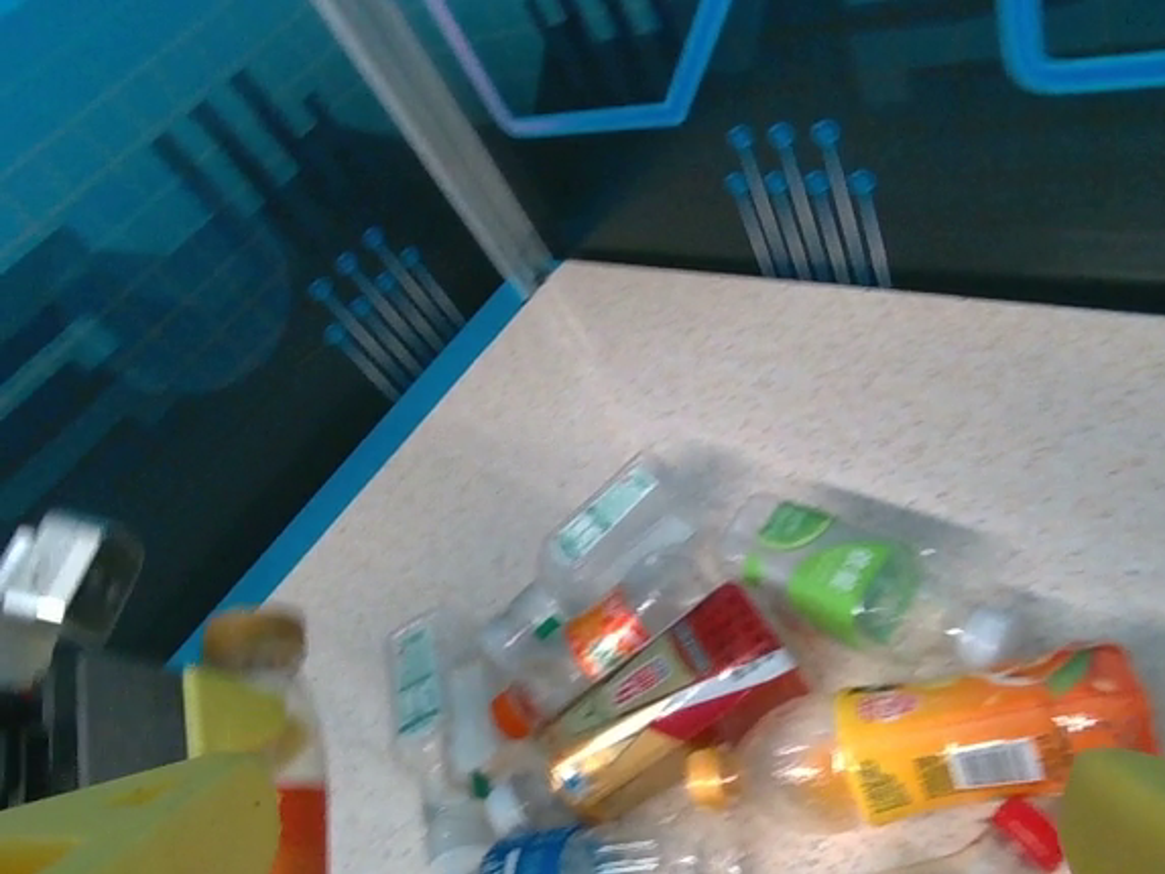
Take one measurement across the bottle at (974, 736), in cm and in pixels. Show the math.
Real size ≈ 20.0 cm
Edges: (688, 790), (1148, 704)
Size in pixels = √((1148 - 688)² + (790 - 704)²) = 468 px
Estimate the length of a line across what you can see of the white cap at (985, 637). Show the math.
Real size ≈ 2.9 cm
Edges: (958, 637), (1021, 637)
Size in pixels = 1021 - 958 = 63 px
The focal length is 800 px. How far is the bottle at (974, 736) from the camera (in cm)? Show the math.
Distance = focal length · real size / size in pixels = 800 · 20.0 / 468 = 34.2 cm
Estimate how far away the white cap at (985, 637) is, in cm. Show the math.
Distance = focal length · real size / size in pixels = 800 · 2.9 / 63 = 36.8 cm
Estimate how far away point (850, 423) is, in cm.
54.2
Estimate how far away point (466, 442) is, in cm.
71.8
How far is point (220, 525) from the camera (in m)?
0.735
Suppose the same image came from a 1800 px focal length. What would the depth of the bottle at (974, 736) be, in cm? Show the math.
Distance = focal length · real size / size in pixels = 1800 · 20.0 / 468 = 76.9 cm
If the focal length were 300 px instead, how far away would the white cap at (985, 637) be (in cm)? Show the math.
Distance = focal length · real size / size in pixels = 300 · 2.9 / 63 = 13.8 cm
